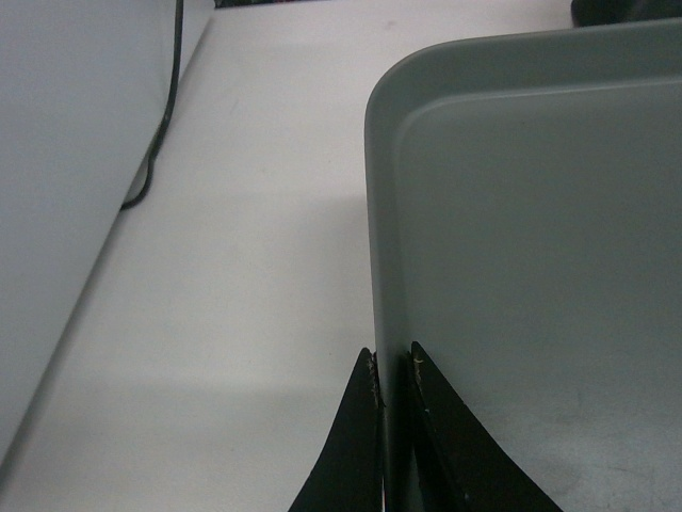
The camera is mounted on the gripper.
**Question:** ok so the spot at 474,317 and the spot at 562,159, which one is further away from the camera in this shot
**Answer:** the spot at 562,159

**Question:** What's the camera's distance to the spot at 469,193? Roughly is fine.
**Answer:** around 0.13 m

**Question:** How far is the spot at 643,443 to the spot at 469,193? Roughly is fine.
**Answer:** around 0.08 m

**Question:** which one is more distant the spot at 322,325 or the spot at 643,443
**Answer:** the spot at 322,325

